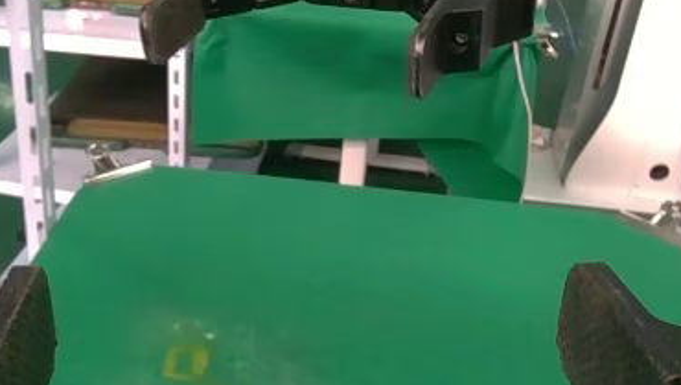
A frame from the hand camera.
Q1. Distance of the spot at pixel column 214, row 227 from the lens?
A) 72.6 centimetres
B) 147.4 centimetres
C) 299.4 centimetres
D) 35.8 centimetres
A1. A)

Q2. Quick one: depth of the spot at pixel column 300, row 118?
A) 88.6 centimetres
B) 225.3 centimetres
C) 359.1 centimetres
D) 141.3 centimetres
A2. D)

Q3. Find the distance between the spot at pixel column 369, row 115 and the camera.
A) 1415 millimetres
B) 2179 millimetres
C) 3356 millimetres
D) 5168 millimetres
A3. A)

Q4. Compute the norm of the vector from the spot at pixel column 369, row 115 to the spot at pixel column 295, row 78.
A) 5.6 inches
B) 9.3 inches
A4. A)

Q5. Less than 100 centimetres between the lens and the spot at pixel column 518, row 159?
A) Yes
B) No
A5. B)

